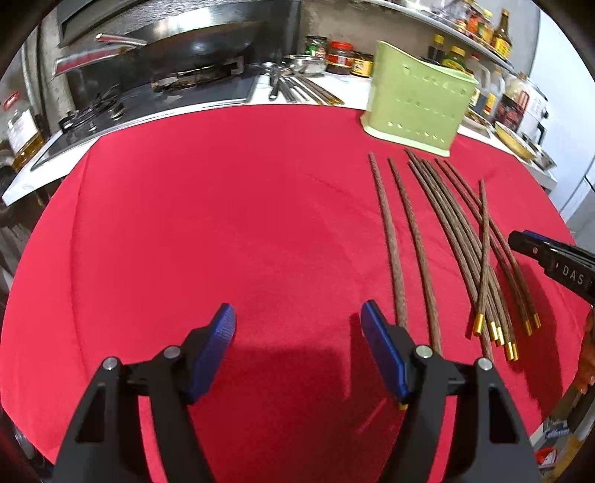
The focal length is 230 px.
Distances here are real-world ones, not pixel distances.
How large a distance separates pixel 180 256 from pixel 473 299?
224mm

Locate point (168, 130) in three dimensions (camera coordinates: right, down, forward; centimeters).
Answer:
(-18.7, -17.5, 26.3)

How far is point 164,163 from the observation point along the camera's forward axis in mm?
214

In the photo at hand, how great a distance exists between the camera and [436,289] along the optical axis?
0.14 metres

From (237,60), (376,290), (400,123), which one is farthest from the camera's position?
(237,60)

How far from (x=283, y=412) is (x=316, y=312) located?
0.06 m

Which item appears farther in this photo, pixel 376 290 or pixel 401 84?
pixel 401 84

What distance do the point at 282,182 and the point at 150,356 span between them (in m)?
0.17

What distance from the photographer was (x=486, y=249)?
162 mm

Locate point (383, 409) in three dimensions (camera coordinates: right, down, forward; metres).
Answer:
(0.049, 0.090, 0.099)

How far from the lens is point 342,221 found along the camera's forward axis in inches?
6.91

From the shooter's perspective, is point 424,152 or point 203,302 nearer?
point 203,302

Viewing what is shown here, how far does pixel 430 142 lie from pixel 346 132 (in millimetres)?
126

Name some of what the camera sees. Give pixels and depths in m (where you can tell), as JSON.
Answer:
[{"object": "red cloth", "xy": [223, 223], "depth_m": 0.168}, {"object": "wok", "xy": [201, 41]}, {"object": "green perforated utensil holder", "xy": [417, 104], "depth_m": 0.219}]

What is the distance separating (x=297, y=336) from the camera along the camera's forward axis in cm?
12.5

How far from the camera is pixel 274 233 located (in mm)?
165

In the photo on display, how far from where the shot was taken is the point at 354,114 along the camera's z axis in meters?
0.31

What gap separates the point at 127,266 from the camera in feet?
0.46
